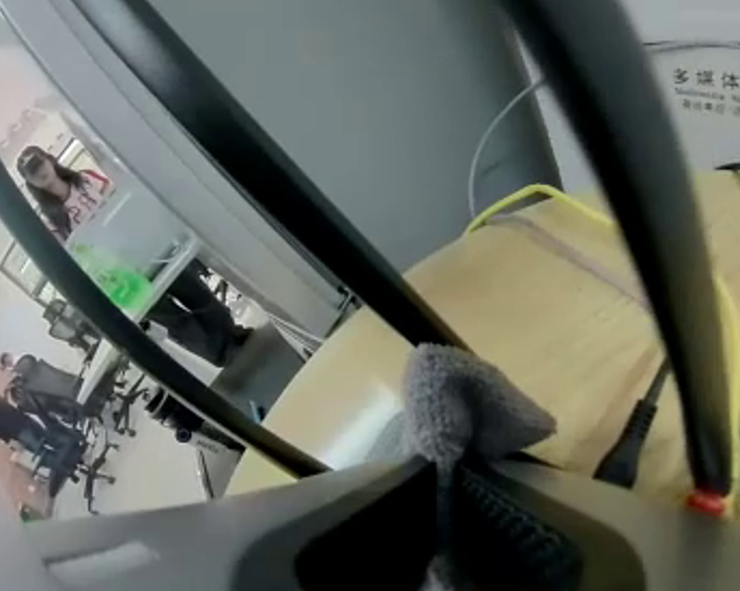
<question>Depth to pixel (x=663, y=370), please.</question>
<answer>The camera is 4.0 inches from pixel (x=663, y=370).</answer>
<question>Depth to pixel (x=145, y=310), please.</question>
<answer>The camera is 31.6 inches from pixel (x=145, y=310).</answer>
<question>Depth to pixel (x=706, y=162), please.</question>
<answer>The camera is 6.1 inches from pixel (x=706, y=162).</answer>
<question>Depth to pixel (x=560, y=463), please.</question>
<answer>The camera is 4.7 inches from pixel (x=560, y=463).</answer>
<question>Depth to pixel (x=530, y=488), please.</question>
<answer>The camera is 2.9 inches from pixel (x=530, y=488).</answer>
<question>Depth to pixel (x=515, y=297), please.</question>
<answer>The camera is 7.5 inches from pixel (x=515, y=297).</answer>
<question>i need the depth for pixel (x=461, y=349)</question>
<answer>Around 4.3 inches.</answer>
